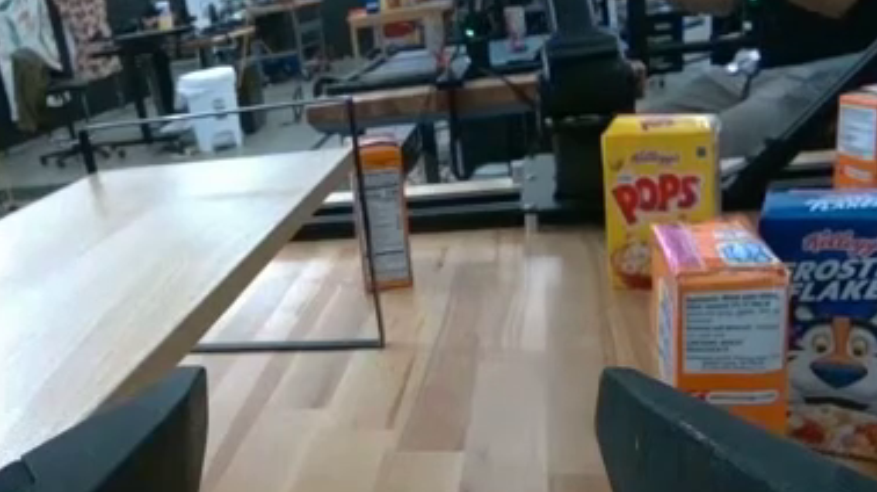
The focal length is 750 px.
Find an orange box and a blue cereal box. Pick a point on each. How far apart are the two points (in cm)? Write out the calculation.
Orange box: pixel (718, 270), depth ≈ 29.2 cm
Blue cereal box: pixel (861, 242), depth ≈ 32.3 cm
Difference across the image ≈ 8.0 cm
Depth difference = 32.3 − 29.2 = 3.1 cm
Straight-line distance = √(difference across the image² + depth difference²) = √(8.0² + 3.1²) = 8.6 cm
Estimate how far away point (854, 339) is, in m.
0.335
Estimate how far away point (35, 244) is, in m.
0.385
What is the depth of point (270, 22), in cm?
479.6
